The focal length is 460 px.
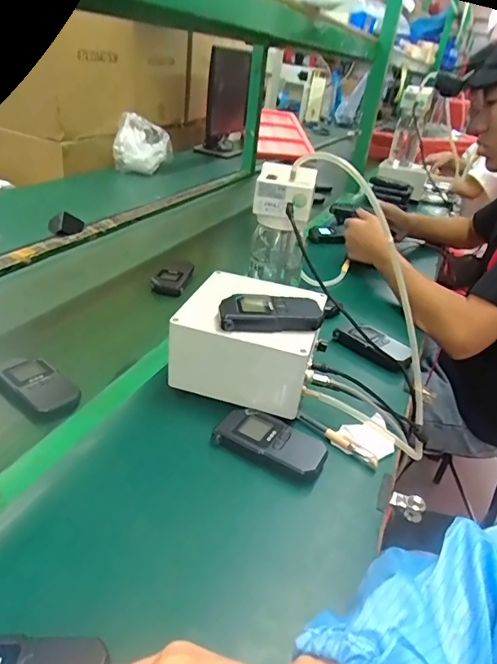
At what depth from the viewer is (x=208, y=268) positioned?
168.9cm

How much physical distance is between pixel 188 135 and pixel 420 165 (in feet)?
2.852

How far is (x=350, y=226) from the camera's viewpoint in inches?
36.16

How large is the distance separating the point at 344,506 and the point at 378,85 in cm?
135.6

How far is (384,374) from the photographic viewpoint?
640 millimetres

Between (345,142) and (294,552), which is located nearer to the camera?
(294,552)

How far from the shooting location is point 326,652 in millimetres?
261

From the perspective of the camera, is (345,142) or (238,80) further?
(345,142)

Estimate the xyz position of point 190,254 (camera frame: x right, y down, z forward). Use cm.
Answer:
(-21.2, -28.3, 166.0)

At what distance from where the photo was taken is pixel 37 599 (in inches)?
13.62

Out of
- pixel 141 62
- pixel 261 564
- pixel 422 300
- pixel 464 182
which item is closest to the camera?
pixel 261 564

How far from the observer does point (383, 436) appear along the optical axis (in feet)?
1.700

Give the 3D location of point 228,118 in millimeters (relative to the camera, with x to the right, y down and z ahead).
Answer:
(-71, -758, 1622)

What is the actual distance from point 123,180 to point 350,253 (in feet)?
2.611

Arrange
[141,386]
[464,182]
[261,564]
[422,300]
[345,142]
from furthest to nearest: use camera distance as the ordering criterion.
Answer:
1. [345,142]
2. [464,182]
3. [422,300]
4. [141,386]
5. [261,564]

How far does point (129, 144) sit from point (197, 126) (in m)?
0.504

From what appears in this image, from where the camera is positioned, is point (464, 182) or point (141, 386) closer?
point (141, 386)

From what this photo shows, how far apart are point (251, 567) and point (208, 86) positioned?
1633mm

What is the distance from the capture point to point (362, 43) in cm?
119.8

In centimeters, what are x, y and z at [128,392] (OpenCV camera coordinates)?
(-14.3, 7.2, 54.4)

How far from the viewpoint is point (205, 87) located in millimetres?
1622

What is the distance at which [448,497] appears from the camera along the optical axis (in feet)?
4.465

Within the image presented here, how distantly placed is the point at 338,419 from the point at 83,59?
1.181 m
